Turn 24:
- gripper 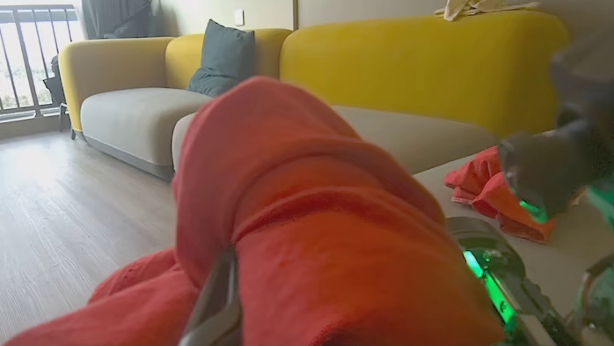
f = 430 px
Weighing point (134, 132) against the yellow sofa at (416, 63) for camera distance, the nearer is the yellow sofa at (416, 63).
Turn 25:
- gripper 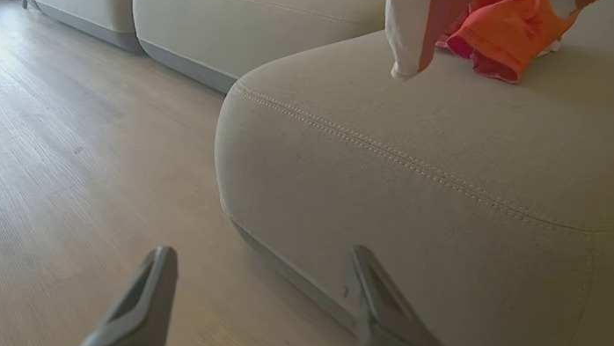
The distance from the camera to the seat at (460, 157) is forty-three centimetres.
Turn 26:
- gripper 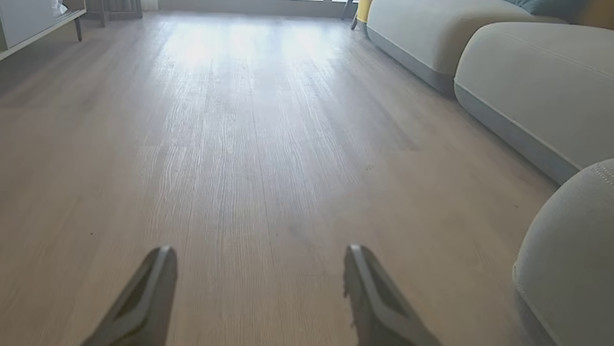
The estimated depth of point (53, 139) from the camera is one hundred twenty-five centimetres.
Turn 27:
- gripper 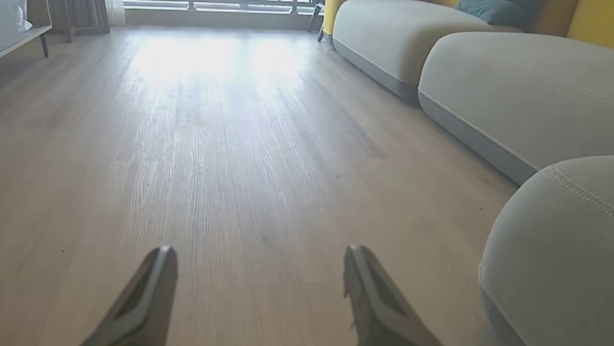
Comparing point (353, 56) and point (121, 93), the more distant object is point (353, 56).
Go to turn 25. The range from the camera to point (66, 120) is one hundred twenty-four centimetres.
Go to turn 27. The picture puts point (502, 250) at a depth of sixty-eight centimetres.
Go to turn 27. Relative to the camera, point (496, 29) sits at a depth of one hundred seventy-three centimetres.
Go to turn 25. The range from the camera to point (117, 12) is one hundred fifty-eight centimetres.
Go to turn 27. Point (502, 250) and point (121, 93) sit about one hundred fifty-eight centimetres from each other.
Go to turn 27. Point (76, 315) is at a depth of seventy-one centimetres.
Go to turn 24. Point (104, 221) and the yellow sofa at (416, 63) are one hundred twenty centimetres apart.
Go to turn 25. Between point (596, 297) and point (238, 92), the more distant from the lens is point (238, 92).
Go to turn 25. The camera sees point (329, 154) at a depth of fifty-one centimetres.
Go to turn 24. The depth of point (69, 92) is two hundred forty-seven centimetres.
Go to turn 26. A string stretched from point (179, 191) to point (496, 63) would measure one hundred five centimetres.
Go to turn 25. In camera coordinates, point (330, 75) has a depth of fifty-eight centimetres.
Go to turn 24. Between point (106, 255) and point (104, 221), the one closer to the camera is point (106, 255).
